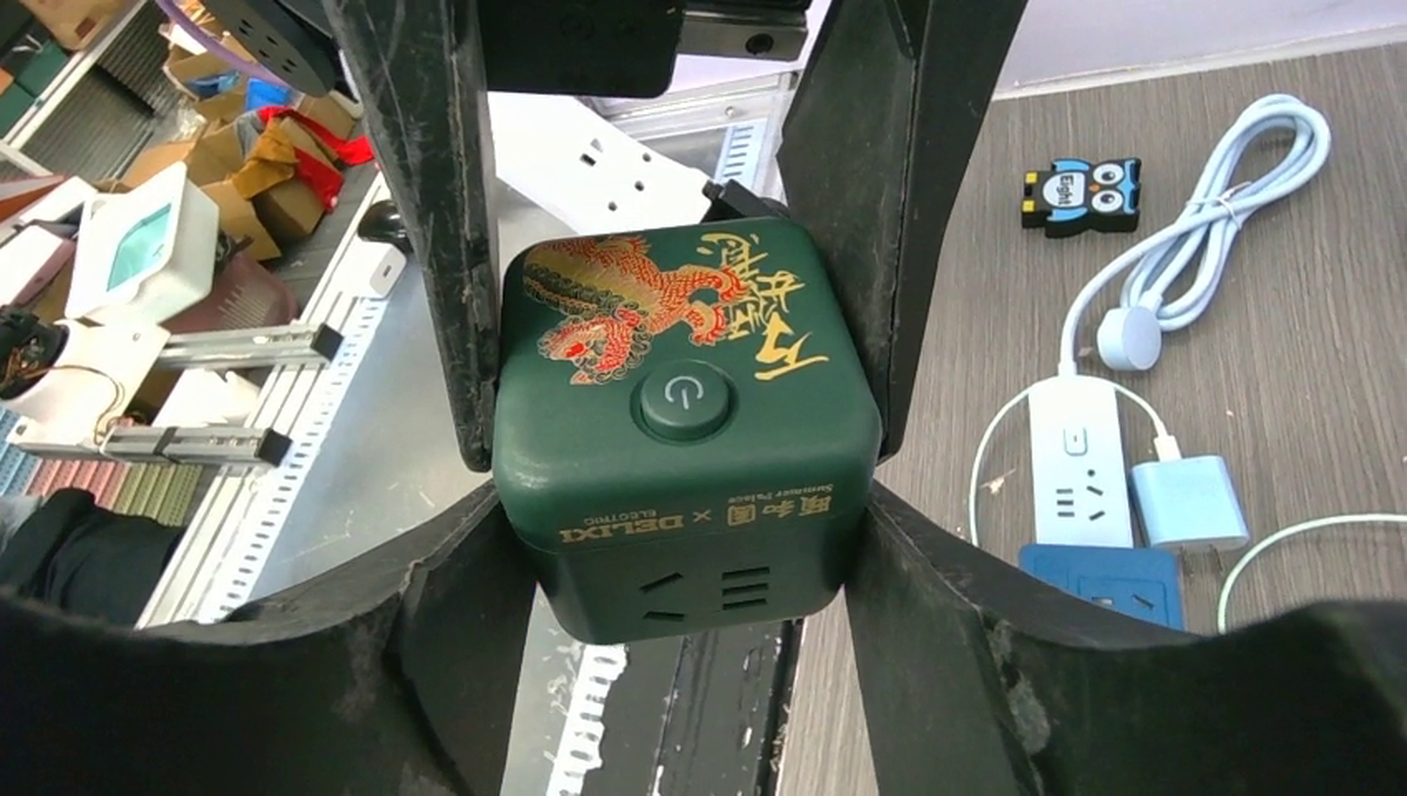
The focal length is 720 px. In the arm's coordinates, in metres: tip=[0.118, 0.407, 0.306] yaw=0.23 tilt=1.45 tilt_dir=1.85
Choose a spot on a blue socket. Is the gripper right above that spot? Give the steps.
Blue socket: pixel (1102, 584)
Going straight down, the gripper lands at: (692, 481)
Error right in the image ≈ 0.103 m
Error up in the image ≈ 0.028 m (measured in the arm's xy plane; from this camera angle, the point appears below the landing spot)
Image right, in the arm's axes = (cos(yaw), sin(yaw)) = (cos(0.23), sin(0.23)) = (0.974, 0.228)
Image up, in the arm's axes = (-sin(yaw), cos(yaw)) = (-0.228, 0.974)
Move = error right × image right + error up × image up = 0.103 × (0.974, 0.228) + 0.028 × (-0.228, 0.974) = (0.094, 0.051) m
Goal = tip + move = (0.118, 0.407) + (0.094, 0.051) = (0.212, 0.458) m
Length of the move = √(0.094² + 0.051²) = 0.107 m
Lined up (within 0.02 m)? 0.107 ≥ 0.02, so no
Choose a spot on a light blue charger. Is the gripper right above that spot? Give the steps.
Light blue charger: pixel (1187, 501)
Going straight down, the gripper lands at: (692, 481)
Error right in the image ≈ 0.161 m
Error up in the image ≈ 0.081 m (measured in the arm's xy plane; from this camera angle, the point appears below the landing spot)
Image right, in the arm's axes = (cos(yaw), sin(yaw)) = (cos(0.23), sin(0.23)) = (0.974, 0.228)
Image up, in the arm's axes = (-sin(yaw), cos(yaw)) = (-0.228, 0.974)
Move = error right × image right + error up × image up = 0.161 × (0.974, 0.228) + 0.081 × (-0.228, 0.974) = (0.138, 0.116) m
Goal = tip + move = (0.118, 0.407) + (0.138, 0.116) = (0.256, 0.523) m
Length of the move = √(0.138² + 0.116²) = 0.180 m
Lined up (within 0.02 m)? 0.180 ≥ 0.02, so no
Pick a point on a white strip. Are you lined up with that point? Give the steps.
White strip: pixel (1075, 465)
Going straight down, the gripper lands at: (692, 481)
Error right in the image ≈ 0.117 m
Error up in the image ≈ 0.109 m
Image right, in the arm's axes = (cos(yaw), sin(yaw)) = (cos(0.23), sin(0.23)) = (0.974, 0.228)
Image up, in the arm's axes = (-sin(yaw), cos(yaw)) = (-0.228, 0.974)
Move = error right × image right + error up × image up = 0.117 × (0.974, 0.228) + 0.109 × (-0.228, 0.974) = (0.089, 0.133) m
Goal = tip + move = (0.118, 0.407) + (0.089, 0.133) = (0.207, 0.540) m
Length of the move = √(0.089² + 0.133²) = 0.160 m
Lined up (within 0.02 m)? 0.160 ≥ 0.02, so no
